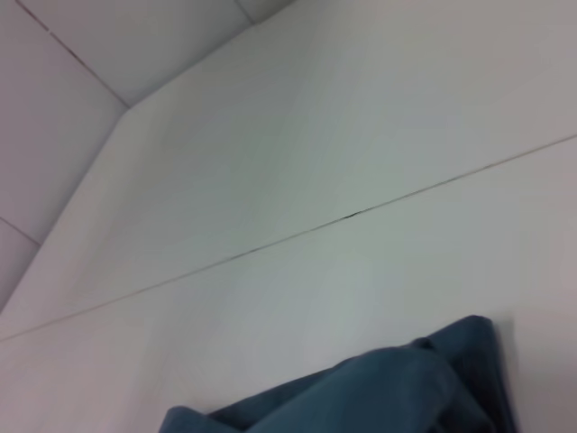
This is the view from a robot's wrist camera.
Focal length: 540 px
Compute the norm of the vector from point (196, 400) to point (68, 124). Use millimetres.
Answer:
838
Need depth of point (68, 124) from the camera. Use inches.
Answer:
43.5
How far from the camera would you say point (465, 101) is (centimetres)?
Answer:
45.8
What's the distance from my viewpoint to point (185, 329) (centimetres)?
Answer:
50.9
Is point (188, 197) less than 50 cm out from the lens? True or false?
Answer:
False.
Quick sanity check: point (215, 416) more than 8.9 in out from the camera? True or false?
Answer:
True.
